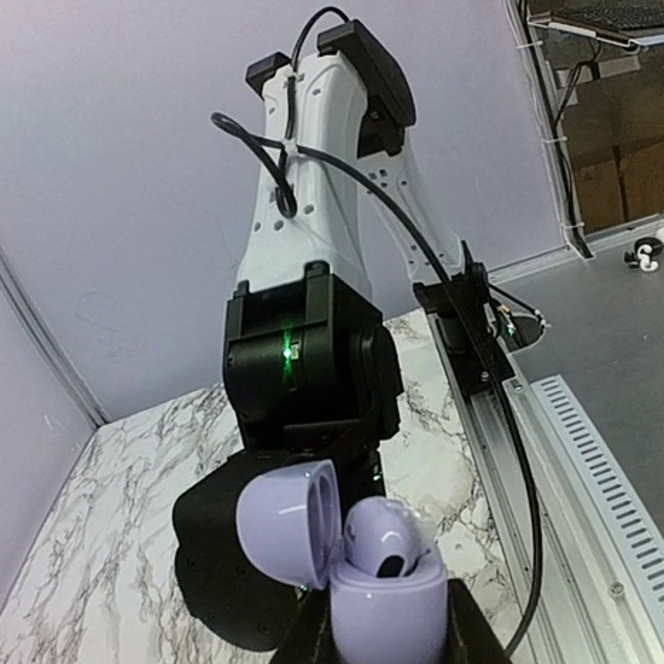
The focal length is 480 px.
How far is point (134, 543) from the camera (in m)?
0.531
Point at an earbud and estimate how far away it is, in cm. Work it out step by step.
Pixel: (384, 546)
Endpoints: (344, 537), (421, 537)
Apparent span = 421 - 344 = 77 px
Actual span: about 1.5 cm
Depth = focal length * actual span / apparent span = 480 * 1.5 / 77 = 9.4 cm
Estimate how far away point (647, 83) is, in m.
2.062
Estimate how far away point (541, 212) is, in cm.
77.0
